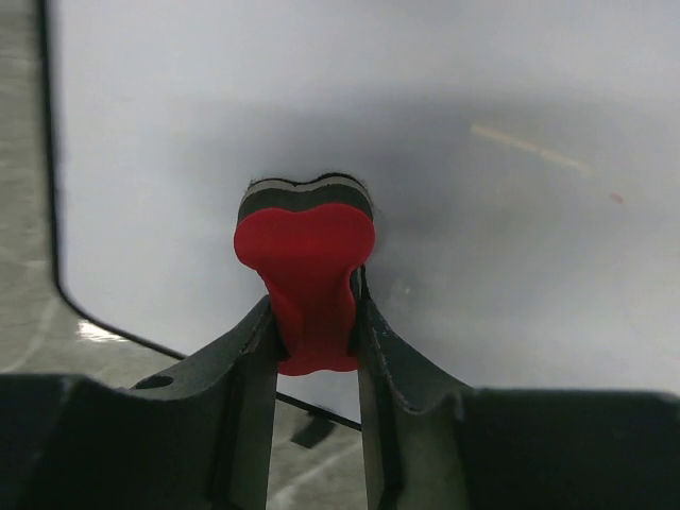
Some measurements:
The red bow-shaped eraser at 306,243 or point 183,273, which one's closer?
the red bow-shaped eraser at 306,243
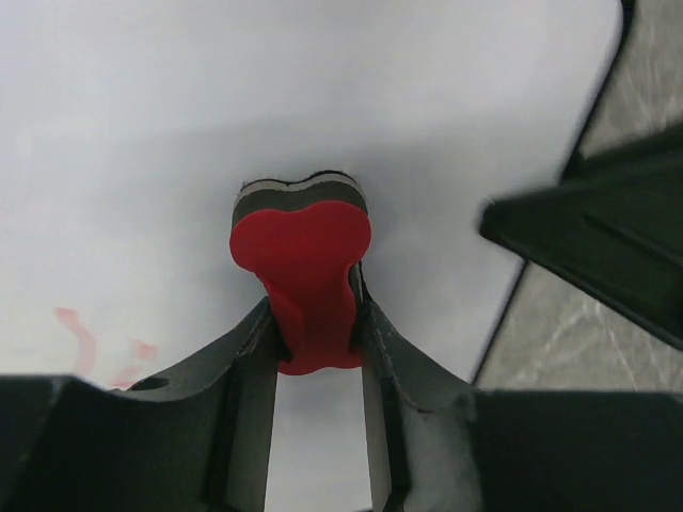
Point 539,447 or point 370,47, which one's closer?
point 539,447
